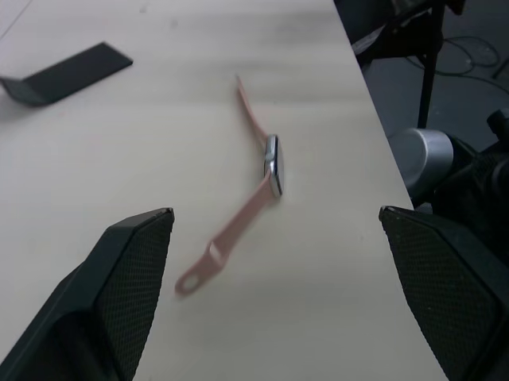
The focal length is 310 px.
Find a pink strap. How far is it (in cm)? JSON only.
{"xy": [211, 263], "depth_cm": 19.2}
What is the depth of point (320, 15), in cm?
37.3
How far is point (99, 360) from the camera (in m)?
0.06
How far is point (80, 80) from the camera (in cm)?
32.1
